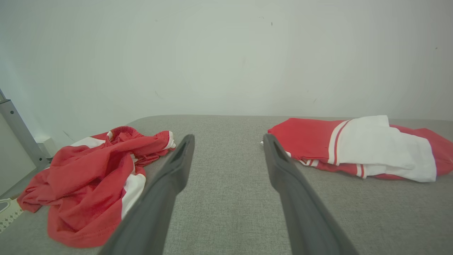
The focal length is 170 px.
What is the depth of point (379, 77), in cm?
57.7
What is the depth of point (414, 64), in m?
0.551
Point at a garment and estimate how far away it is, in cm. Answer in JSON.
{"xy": [90, 185], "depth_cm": 22.5}
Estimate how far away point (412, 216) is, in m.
0.211
